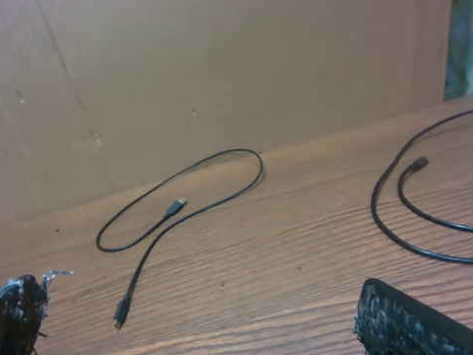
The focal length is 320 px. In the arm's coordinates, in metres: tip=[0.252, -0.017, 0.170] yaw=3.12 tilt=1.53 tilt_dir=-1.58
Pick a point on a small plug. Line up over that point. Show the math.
Small plug: at (178, 205)
Going straight down, the gripper lands: below the image
Offset right in the image ~ -0.100 m
Offset up in the image ~ 0.374 m
Image right, in the arm's axes = (cos(yaw), sin(yaw)) = (cos(3.12), sin(3.12)) = (-1.000, 0.022)
Image up, in the arm's axes = (-sin(yaw), cos(yaw)) = (-0.022, -1.000)
Move = offset right * image right + offset up * image up = -0.100 * (-1.000, 0.022) + 0.374 * (-0.022, -1.000) = (0.092, -0.376) m
Goal = tip + move = (0.252, -0.017) + (0.092, -0.376) = (0.344, -0.393) m
Length of the move = sqrt(0.092**2 + (-0.376)**2) = 0.387 m
Lined up to begin with (within 0.02 m)? 0.387 >= 0.02, so no
